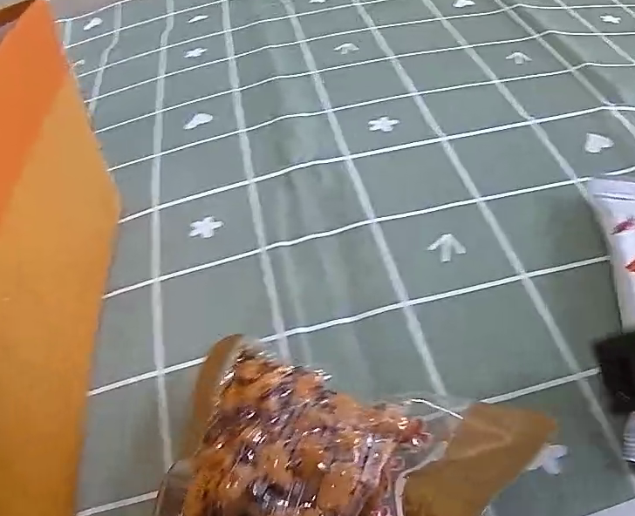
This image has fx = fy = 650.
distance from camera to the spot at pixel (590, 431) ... 19.0cm
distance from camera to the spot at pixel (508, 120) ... 32.1cm
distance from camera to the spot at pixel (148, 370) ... 23.8cm
